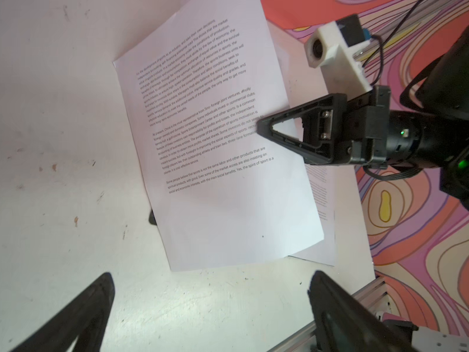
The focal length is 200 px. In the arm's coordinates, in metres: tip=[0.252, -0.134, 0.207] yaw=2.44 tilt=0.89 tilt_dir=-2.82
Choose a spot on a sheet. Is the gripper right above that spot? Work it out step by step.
Sheet: pixel (229, 189)
Where the gripper would land: (124, 251)
Gap right in the image ≈ 0.097 m
Gap up in the image ≈ 0.069 m
Image right, in the arm's axes = (cos(yaw), sin(yaw)) = (cos(2.44), sin(2.44)) = (-0.764, 0.645)
Image up, in the arm's axes = (-sin(yaw), cos(yaw)) = (-0.645, -0.764)
Move = gap right × image right + gap up × image up = 0.097 × (-0.764, 0.645) + 0.069 × (-0.645, -0.764) = (-0.119, 0.010) m
New position = tip + move = (0.252, -0.134) + (-0.119, 0.010) = (0.133, -0.124) m
Distance to move = √((-0.119)² + 0.010²) = 0.119 m
Lined up (within 0.02 m)? 0.119 ≥ 0.02, so no
